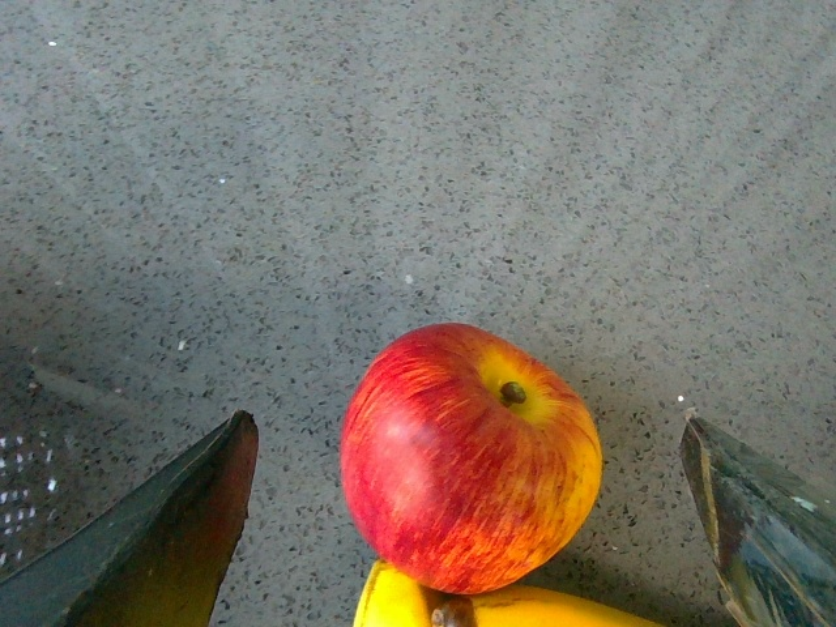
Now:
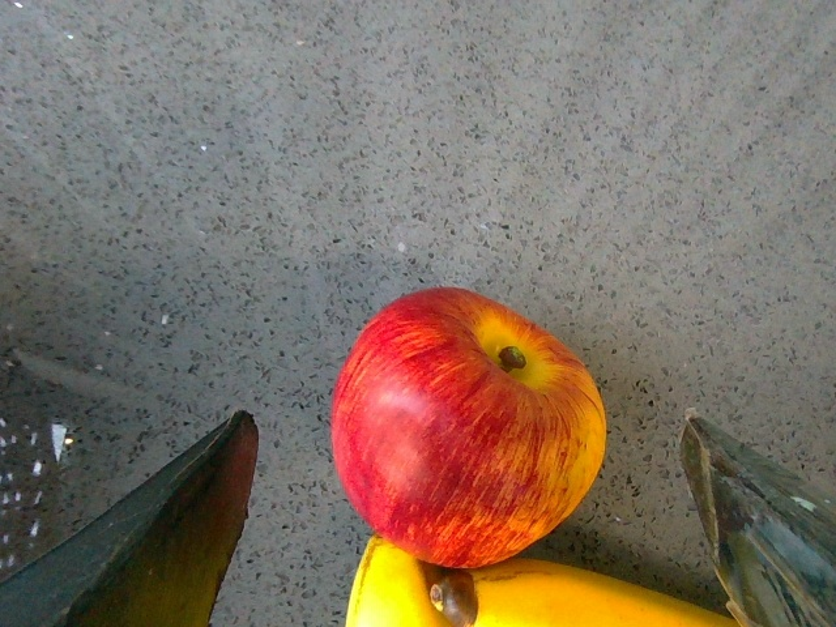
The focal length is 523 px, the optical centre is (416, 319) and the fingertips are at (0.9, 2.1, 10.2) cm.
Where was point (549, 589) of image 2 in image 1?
[545, 617]
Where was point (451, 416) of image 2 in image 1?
[454, 449]
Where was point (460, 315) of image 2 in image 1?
[464, 352]
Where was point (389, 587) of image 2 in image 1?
[392, 610]
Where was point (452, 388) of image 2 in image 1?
[456, 423]
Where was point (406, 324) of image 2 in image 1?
[414, 361]
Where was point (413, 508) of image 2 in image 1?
[417, 536]
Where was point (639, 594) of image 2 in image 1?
[634, 623]
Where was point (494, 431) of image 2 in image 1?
[494, 465]
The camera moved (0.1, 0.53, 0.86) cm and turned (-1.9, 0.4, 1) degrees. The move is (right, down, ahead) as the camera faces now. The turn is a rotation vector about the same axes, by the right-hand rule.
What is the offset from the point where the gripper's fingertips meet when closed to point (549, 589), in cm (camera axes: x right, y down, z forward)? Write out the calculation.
Match in image 1: (545, 617)
Lens distortion: small
Corrected for the turn = (545, 617) rotated by (1.9, -0.4, -1) degrees = (544, 592)
Disparity in x = 544 - 549 = -5 px, too small to triangulate
Estimated depth ≈ 13.8 cm
Right of the camera = (x - centre x) * depth / focal length = (549 - 416) * 13.8 / 523 = 3.5 cm
Down from the camera = (y - centre y) * depth / focal length = (589 - 319) * 13.8 / 523 = 7.1 cm
From the fingertips = (right, down, depth) - fingertips = (3.5, 7.1, 13.8) - (0.9, 2.1, 10.2) = (2.6, 5.0, 3.6) cm
Between the fingers? no
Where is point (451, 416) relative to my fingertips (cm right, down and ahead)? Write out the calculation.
Match in image 1: (454, 449)
Lens distortion: small, but the shift is too small to rely on once the turn is undone
Estimated depth ≈ 11.6 cm
Right of the camera = (x - centre x) * depth / focal length = (451 - 416) * 11.6 / 523 = 0.8 cm
Down from the camera = (y - centre y) * depth / focal length = (416 - 319) * 11.6 / 523 = 2.2 cm
From the fingertips = (right, down, depth) - fingertips = (0.8, 2.2, 11.6) - (0.9, 2.1, 10.2) = (-0.1, 0.1, 1.4) cm
Between the fingers? maybe
